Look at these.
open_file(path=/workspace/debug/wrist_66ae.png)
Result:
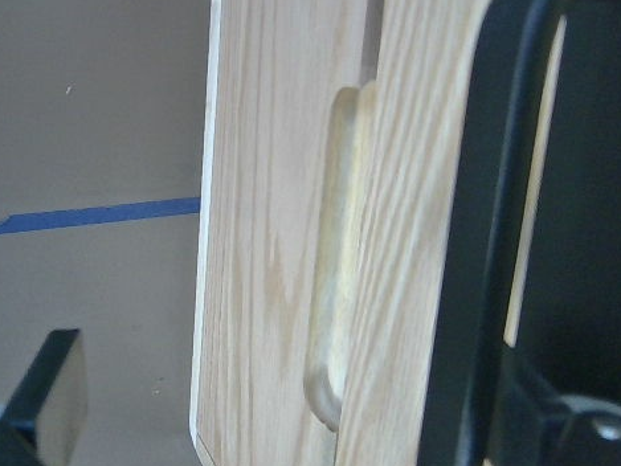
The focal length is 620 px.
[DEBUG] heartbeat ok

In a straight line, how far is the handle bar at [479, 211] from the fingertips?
About 6.7 cm.
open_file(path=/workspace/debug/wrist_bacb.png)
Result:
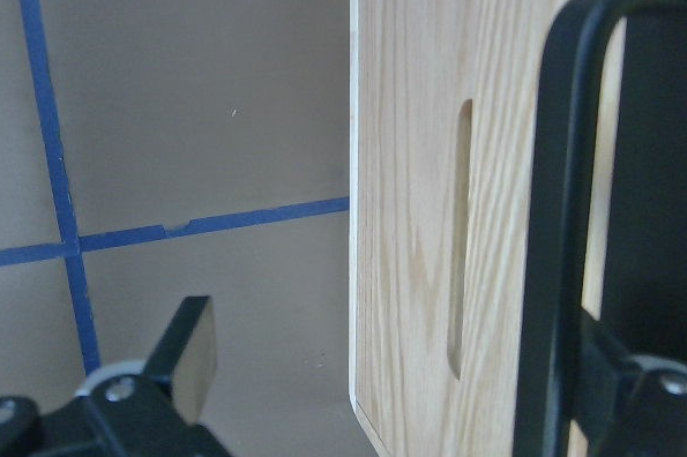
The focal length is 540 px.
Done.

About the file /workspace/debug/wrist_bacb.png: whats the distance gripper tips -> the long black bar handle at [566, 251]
About 6.0 cm.
